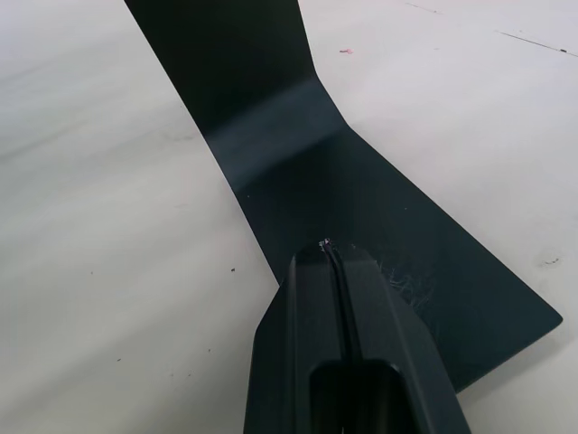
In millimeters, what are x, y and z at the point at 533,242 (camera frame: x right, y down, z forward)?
(75, 8, 108)

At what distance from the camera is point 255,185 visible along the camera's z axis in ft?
0.434

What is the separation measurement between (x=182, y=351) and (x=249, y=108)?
0.299 ft

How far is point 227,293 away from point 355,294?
0.187ft

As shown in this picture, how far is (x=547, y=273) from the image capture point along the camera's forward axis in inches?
3.95

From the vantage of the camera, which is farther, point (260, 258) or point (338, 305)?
point (260, 258)

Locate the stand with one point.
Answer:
[298, 171]

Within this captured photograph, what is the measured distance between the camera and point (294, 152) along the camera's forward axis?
139 millimetres

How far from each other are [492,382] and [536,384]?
0.034 ft

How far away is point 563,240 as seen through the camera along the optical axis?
107mm

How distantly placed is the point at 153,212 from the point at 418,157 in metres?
0.108

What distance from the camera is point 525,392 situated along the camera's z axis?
0.267ft

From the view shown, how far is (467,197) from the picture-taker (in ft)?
0.398

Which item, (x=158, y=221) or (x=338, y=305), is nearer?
(x=338, y=305)

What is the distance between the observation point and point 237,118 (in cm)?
14.0

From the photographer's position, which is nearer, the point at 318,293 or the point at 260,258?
the point at 318,293

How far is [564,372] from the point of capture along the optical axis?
0.272ft

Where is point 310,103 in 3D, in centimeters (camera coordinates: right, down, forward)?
(0.8, -4.7, 14.7)
